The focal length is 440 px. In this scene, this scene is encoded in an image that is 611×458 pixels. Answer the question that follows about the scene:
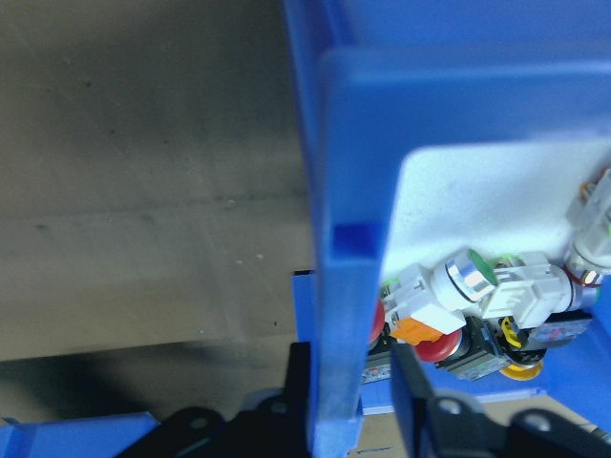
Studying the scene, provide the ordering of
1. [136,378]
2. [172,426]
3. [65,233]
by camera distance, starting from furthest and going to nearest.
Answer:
[136,378], [65,233], [172,426]

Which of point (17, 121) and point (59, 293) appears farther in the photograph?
point (59, 293)

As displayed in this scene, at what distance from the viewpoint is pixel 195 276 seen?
29.0 cm

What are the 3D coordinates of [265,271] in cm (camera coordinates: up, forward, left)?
(-2.8, 29.4, 2.9)

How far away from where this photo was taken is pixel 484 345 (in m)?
0.252

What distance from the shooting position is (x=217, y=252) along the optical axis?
10.84 inches

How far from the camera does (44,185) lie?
0.226 m

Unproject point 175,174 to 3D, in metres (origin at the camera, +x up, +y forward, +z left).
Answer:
(0.029, 0.230, 0.070)

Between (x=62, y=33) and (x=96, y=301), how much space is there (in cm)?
18.2

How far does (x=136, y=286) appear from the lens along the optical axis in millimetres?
291

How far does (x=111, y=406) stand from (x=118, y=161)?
29.1 cm

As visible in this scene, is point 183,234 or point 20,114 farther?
point 183,234

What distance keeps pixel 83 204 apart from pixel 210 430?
17.7 cm

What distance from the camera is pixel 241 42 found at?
7.28 inches

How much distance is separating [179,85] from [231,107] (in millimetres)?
24

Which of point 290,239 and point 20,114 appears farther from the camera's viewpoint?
point 290,239

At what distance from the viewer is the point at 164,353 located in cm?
35.5

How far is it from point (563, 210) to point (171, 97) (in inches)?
7.85

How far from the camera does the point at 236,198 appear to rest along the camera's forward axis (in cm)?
24.6

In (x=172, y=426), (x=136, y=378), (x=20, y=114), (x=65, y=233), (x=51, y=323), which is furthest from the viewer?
(x=136, y=378)

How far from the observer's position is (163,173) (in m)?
0.228

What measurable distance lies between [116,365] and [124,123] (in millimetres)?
234

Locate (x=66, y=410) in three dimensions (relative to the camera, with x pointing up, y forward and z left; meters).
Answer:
(-0.168, 0.408, 0.225)
